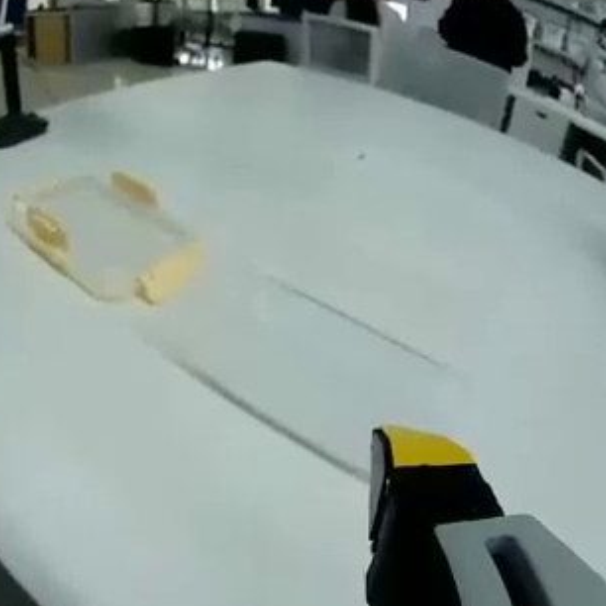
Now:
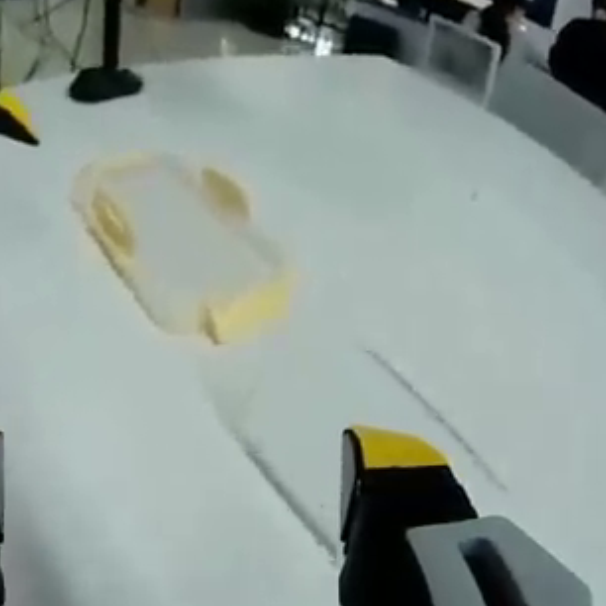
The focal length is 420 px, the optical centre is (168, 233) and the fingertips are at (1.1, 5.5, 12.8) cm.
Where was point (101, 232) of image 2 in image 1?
[38, 241]
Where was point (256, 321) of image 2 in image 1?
[182, 282]
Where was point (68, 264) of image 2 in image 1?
[9, 271]
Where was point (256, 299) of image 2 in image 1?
[178, 266]
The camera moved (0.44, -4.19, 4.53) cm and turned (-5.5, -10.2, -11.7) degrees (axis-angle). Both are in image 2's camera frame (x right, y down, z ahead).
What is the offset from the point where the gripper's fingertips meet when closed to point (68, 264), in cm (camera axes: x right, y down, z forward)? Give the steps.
Same point in image 1: (9, 271)
Lens distortion: small
With the camera's turn undone = (9, 271) rotated by (5.5, 10.2, 11.7) degrees = (89, 206)
Disparity in y = 206 - 264 = -58 px
Pixels from centre = 206 - 233 = -27 px
Depth = (focal length * move down - pixels from centre * move ahead) / disparity = (420 * (-4.19) - (-27) * 4.53) / (-58) = (-1759.8 - (-122.31)) / (-58) = -1637.49 / (-58) = 28.2 cm
Right of the camera: about -6.9 cm
Down from the camera: about 2.1 cm
Offset = (right, down, depth) - fingertips = (-6.9, 2.1, 28.2) - (1.1, 5.5, 12.8) = (-8.0, -3.4, 15.4) cm
Between the fingers? no
